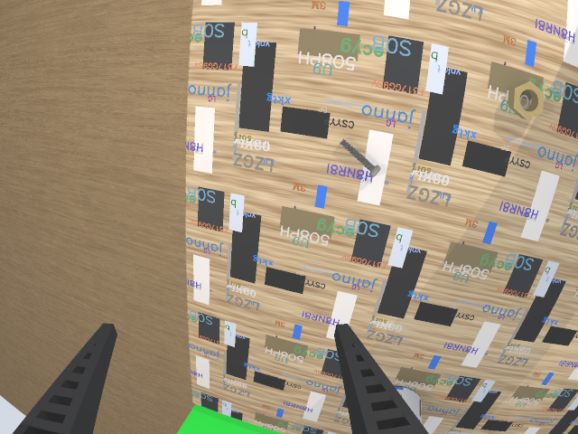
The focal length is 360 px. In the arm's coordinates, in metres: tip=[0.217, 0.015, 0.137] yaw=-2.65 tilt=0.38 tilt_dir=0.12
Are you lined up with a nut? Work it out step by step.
Nut: at (535, 102)
Going straight down, the gripper lands at: (318, 183)
Gap right in the image ≈ 0.170 m
Gap up in the image ≈ 0.088 m
Image right, in the arm's axes = (cos(yaw), sin(yaw)) = (cos(-2.65), sin(-2.65)) = (-0.882, -0.472)
Image up, in the arm's axes = (-sin(yaw), cos(yaw)) = (0.472, -0.882)
Move = gap right × image right + gap up × image up = 0.170 × (-0.882, -0.472) + 0.088 × (0.472, -0.882) = (-0.108, -0.158) m
Target = tip + move = (0.217, 0.015) + (-0.108, -0.158) = (0.109, -0.143) m
Length of the move = √((-0.108)² + (-0.158)²) = 0.191 m
Lined up (within 0.02 m)? 0.191 ≥ 0.02, so no
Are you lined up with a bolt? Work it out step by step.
Bolt: at (361, 158)
Going straight down, the gripper lands at: (318, 183)
Gap right in the image ≈ 0.035 m
Gap up in the image ≈ 0.027 m
Image right, in the arm's axes = (cos(yaw), sin(yaw)) = (cos(-2.65), sin(-2.65)) = (-0.882, -0.472)
Image up, in the arm's axes = (-sin(yaw), cos(yaw)) = (0.472, -0.882)
Move = gap right × image right + gap up × image up = 0.035 × (-0.882, -0.472) + 0.027 × (0.472, -0.882) = (-0.018, -0.040) m
Target = tip + move = (0.217, 0.015) + (-0.018, -0.040) = (0.199, -0.025) m
Length of the move = √((-0.018)² + (-0.040)²) = 0.044 m
Lined up (within 0.02 m)? 0.044 ≥ 0.02, so no
